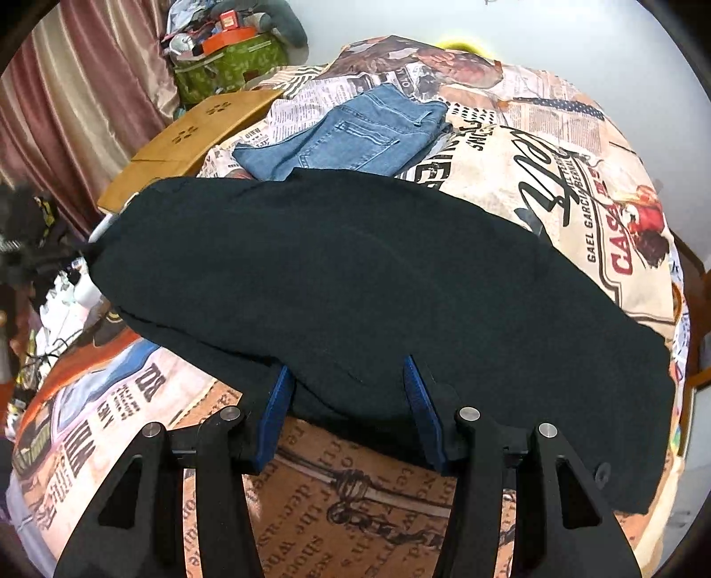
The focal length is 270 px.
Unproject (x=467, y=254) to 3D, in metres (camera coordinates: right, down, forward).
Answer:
(0.084, -0.028, 0.177)

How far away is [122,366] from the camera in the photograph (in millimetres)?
136

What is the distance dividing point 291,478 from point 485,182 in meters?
0.278

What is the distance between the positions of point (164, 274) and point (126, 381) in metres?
0.091

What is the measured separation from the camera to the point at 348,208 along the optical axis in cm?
22.6

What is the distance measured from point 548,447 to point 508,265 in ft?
0.466

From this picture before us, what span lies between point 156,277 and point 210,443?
177mm

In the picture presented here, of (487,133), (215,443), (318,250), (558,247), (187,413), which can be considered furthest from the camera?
(487,133)

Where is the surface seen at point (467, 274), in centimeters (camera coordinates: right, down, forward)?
(7.9, -1.4, 16.7)

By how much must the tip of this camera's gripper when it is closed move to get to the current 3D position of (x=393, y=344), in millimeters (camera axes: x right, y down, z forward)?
(22, -12, 6)

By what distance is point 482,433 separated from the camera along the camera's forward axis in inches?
2.54

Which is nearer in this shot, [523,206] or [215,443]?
[215,443]

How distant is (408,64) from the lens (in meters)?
0.427

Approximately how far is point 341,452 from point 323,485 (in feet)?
0.056

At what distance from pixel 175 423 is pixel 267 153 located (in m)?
0.389

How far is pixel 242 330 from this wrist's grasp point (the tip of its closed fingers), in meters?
0.061

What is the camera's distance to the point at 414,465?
100 mm

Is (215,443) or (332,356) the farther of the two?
(332,356)

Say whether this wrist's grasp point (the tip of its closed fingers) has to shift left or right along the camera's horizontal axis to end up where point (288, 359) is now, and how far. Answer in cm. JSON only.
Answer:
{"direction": "left", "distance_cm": 2.9}

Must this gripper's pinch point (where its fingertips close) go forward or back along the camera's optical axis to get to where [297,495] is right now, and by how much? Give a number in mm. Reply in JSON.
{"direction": "back", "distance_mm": 40}

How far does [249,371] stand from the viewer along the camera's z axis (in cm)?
12.8

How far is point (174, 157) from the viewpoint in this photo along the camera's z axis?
1.568ft

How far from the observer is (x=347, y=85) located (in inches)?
17.55

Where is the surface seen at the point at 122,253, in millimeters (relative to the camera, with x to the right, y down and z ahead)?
(-234, -44, 214)

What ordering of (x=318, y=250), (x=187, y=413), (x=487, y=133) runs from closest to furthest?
1. (x=187, y=413)
2. (x=318, y=250)
3. (x=487, y=133)

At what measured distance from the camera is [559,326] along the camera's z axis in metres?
0.137
